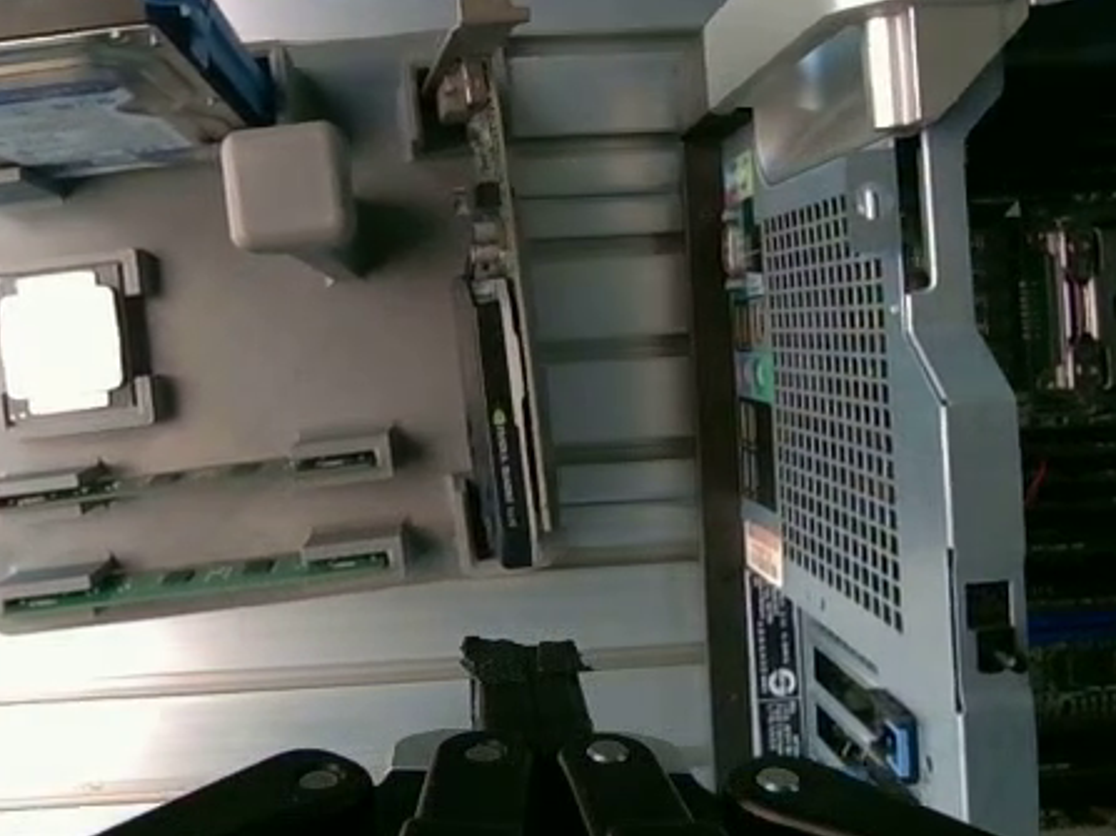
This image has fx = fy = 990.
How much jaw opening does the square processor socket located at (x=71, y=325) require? 2.0 inches
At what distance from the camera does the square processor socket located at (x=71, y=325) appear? 13.9 inches
